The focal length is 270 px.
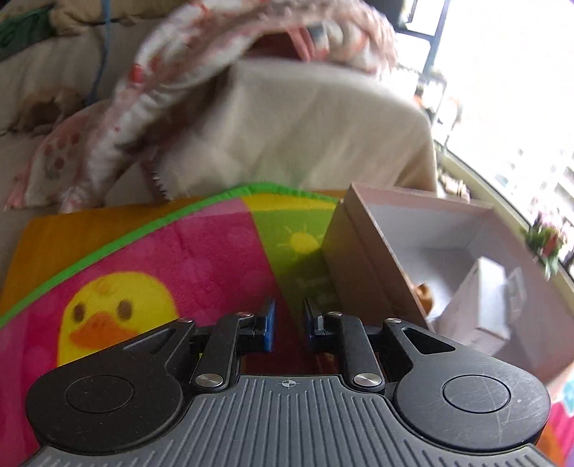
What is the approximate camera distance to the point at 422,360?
0.063m

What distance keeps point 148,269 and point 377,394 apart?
0.555 ft

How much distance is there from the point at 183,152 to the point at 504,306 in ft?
0.836

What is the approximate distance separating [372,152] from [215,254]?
0.206 m

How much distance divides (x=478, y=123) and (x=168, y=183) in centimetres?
241.9

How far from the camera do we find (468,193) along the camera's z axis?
1726 millimetres

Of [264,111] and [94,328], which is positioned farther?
[264,111]

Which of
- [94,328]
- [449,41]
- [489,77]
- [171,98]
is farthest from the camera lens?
[449,41]

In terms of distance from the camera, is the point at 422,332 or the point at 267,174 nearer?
the point at 422,332

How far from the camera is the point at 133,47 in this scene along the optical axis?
0.507m

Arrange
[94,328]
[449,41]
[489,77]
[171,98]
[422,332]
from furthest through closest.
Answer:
[449,41] → [489,77] → [171,98] → [94,328] → [422,332]

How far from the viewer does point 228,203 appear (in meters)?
0.239

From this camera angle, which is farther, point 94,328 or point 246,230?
point 246,230

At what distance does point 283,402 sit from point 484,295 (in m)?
0.141

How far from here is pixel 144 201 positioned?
231 mm

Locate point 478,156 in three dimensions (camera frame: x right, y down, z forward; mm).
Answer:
(1602, -673, 1758)

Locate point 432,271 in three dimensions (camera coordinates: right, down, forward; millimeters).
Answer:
(137, 33, 227)

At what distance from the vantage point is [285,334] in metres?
0.162

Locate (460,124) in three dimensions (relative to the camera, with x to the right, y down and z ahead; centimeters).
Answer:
(138.3, -89.6, 167.9)

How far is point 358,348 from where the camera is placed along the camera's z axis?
74 millimetres

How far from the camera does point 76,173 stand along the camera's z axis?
0.223 m

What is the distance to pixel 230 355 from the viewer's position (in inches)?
2.78

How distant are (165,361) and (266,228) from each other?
0.566ft
